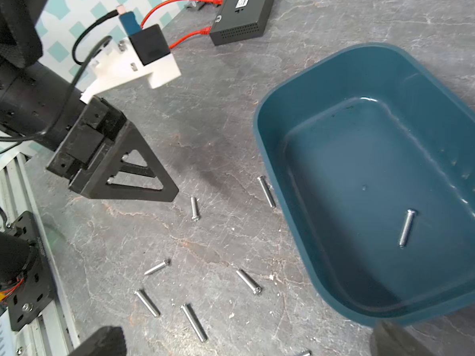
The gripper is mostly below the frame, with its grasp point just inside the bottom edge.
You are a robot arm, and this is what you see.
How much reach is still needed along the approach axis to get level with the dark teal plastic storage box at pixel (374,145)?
About 231mm along the axis.
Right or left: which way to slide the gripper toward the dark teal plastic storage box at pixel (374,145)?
Right, that's it.
